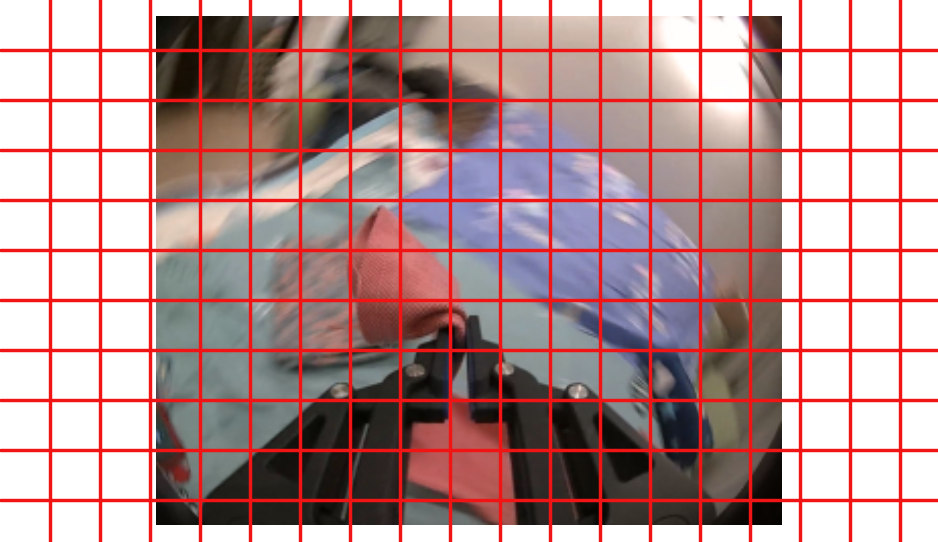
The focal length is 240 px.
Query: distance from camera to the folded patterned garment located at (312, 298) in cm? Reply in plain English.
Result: In camera coordinates, the folded patterned garment located at (312, 298) has a depth of 30.6 cm.
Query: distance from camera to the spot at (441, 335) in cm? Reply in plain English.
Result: Relative to the camera, the spot at (441, 335) sits at a depth of 10.0 cm.
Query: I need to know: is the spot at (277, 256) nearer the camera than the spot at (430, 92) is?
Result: Yep.
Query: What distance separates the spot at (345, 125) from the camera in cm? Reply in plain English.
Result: The z-distance from the camera to the spot at (345, 125) is 63.8 cm.
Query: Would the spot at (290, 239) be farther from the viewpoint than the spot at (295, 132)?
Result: Nope.
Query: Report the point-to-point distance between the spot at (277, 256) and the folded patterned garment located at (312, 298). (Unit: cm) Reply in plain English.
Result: The distance separating the spot at (277, 256) and the folded patterned garment located at (312, 298) is roughly 12.3 cm.
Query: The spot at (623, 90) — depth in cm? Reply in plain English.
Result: The spot at (623, 90) has a depth from the camera of 71.3 cm.
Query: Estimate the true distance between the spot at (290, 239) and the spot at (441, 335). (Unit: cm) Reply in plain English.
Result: From the spot at (290, 239) to the spot at (441, 335) it is 42.6 cm.
